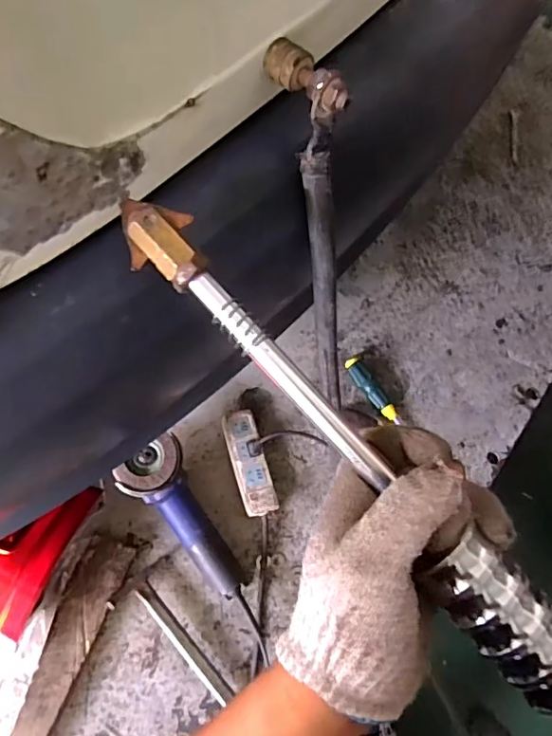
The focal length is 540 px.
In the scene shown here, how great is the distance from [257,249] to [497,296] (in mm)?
785

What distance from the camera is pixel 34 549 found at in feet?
2.433

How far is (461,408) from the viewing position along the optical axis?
3.122ft

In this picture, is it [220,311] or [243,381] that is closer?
[220,311]

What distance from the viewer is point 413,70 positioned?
42.8cm

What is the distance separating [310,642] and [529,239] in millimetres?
1052

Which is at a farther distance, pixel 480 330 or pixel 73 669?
pixel 480 330

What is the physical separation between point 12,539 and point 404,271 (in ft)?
2.668

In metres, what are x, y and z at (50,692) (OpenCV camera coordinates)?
(-0.315, 0.454, 0.750)

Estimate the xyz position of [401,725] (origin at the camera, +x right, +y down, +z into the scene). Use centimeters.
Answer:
(28.9, 82.1, 123.4)

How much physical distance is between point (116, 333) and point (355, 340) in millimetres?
695

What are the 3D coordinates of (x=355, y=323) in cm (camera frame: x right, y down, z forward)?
(14.8, -8.2, 100.1)

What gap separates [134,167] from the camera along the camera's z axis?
0.307 metres

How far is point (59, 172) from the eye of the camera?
268mm

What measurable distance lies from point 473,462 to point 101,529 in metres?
0.629

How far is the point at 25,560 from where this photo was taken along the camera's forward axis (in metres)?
0.740

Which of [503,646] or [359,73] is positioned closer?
[503,646]

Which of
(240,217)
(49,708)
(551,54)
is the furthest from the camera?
(551,54)

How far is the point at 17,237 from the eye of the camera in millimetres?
282

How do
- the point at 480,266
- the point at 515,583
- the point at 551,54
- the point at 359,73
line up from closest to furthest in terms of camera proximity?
the point at 515,583 → the point at 359,73 → the point at 480,266 → the point at 551,54

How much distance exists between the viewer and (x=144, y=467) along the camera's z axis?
807mm

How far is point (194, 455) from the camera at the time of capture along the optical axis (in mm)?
903

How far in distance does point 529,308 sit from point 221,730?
953mm
